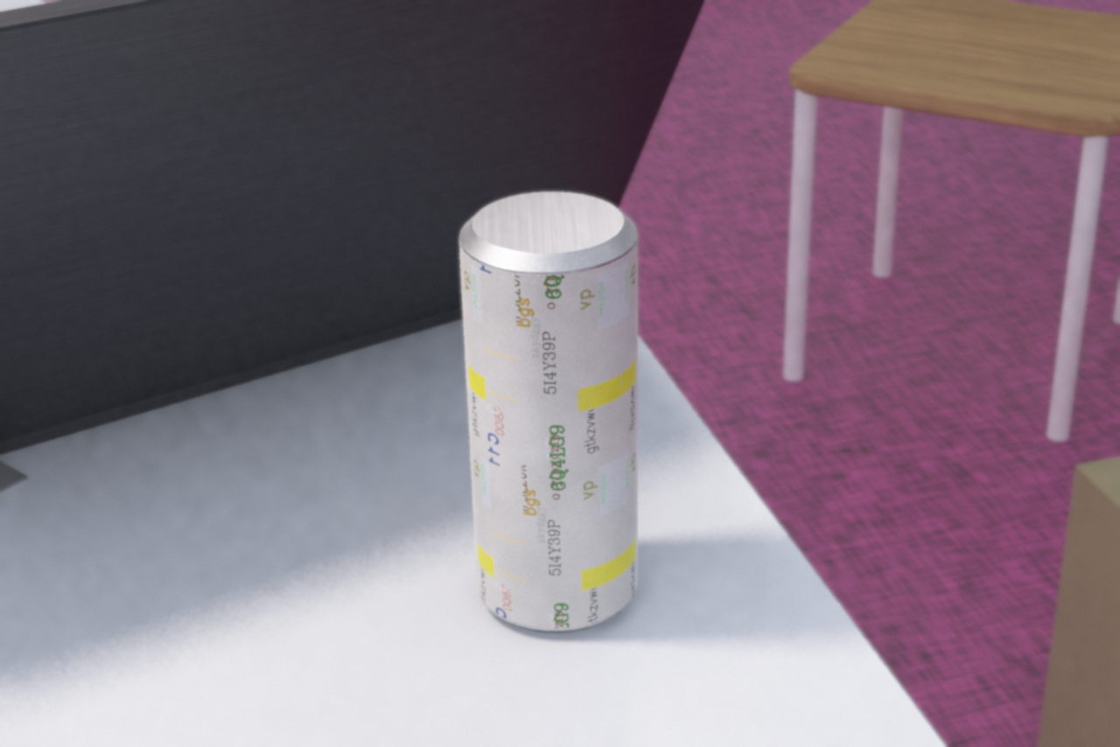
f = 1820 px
which farther the surface at (1047, 80) or the can located at (552, 407):
the surface at (1047, 80)
the surface at (892, 138) depth estimate:
9.1 feet
which nearer the surface at (1081, 129) or the surface at (230, 305):
the surface at (230, 305)
3D distance between the surface at (892, 138) and the can located at (552, 407):
7.6 feet
deeper of the surface at (514, 297) and the surface at (453, 303):
the surface at (453, 303)
range the surface at (1024, 139) to the surface at (1081, 129):
3.9 feet
sensor-to-surface at (1024, 139) distance:
11.1 feet
